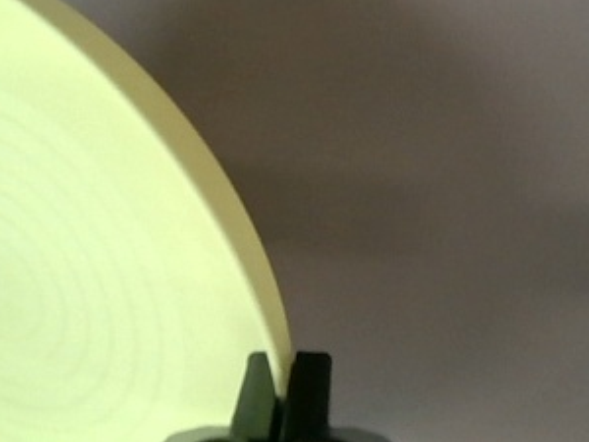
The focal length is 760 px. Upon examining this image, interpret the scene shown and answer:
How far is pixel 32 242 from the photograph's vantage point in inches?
7.34

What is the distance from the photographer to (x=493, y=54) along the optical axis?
0.735 ft

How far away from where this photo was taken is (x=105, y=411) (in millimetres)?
206

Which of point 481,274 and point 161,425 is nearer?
point 161,425

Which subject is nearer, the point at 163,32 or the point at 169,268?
the point at 169,268

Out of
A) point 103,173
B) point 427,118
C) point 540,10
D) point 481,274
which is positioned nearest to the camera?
point 103,173

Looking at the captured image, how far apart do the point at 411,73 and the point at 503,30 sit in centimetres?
3.2

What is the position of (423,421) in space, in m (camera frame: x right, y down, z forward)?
(0.050, 0.077, 0.302)

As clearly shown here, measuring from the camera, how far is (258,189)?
0.275m

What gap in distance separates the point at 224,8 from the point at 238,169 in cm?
5.8

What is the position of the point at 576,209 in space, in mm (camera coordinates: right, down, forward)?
(91, -4, 240)

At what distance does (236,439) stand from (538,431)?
0.191 meters

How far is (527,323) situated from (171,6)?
163mm

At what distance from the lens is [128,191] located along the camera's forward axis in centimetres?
16.5

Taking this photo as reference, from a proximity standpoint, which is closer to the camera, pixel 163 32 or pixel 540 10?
pixel 540 10

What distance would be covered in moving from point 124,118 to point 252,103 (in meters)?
0.109

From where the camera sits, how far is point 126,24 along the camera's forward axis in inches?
10.26

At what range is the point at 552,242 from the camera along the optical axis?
0.248 meters

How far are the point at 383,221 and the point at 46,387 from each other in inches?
4.65

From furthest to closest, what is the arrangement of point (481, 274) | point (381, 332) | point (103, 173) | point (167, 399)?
point (381, 332) → point (481, 274) → point (167, 399) → point (103, 173)

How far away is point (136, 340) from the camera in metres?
0.188

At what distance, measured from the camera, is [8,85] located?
0.161 metres

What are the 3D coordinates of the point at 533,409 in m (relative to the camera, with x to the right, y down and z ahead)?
(0.088, 0.069, 0.283)
